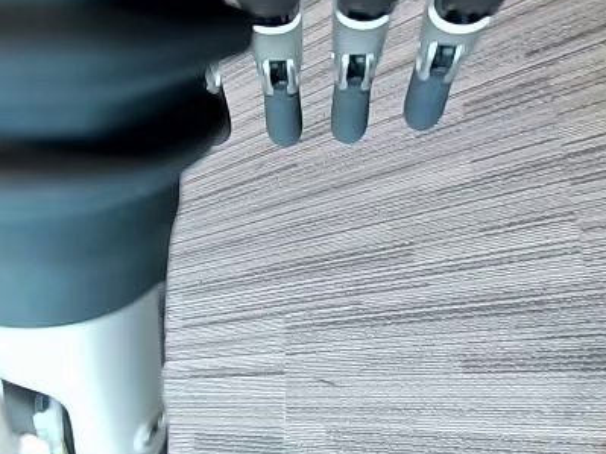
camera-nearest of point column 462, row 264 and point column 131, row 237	point column 131, row 237
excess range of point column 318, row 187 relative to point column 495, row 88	131 mm
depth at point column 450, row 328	682 mm
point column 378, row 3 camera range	114 mm
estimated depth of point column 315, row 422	757 mm
